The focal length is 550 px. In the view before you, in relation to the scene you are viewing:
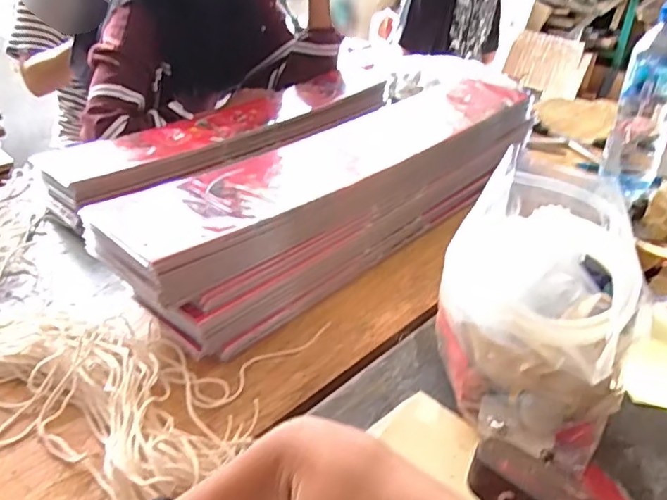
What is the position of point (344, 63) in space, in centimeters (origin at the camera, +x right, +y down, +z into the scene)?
(4.2, -71.1, 210.1)

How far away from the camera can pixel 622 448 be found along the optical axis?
0.390 meters

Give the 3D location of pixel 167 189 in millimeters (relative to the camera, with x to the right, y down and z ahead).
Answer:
(-153, -56, 503)

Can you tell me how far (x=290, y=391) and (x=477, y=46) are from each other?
168.0 centimetres

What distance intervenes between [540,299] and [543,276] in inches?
0.60

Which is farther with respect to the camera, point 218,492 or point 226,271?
point 226,271

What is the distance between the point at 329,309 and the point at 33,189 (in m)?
0.481

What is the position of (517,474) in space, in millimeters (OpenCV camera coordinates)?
(91, 112, 277)

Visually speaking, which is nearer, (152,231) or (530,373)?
(530,373)

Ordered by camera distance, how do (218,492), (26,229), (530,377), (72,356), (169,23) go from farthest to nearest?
(169,23)
(26,229)
(72,356)
(530,377)
(218,492)

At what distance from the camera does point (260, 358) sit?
0.453 meters

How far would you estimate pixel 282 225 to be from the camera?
1.552 feet

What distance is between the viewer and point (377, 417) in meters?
0.403

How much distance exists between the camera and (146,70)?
86.1 centimetres

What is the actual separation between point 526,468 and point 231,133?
0.608m

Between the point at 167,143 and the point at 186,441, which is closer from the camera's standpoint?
the point at 186,441

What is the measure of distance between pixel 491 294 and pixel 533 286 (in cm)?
2.7

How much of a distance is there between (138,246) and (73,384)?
5.21 inches

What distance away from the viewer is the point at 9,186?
2.425 feet

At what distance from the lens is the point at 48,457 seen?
14.55 inches

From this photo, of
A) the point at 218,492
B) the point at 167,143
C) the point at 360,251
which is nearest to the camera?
the point at 218,492

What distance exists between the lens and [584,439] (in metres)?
0.364

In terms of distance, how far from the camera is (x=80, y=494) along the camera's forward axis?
0.349 m
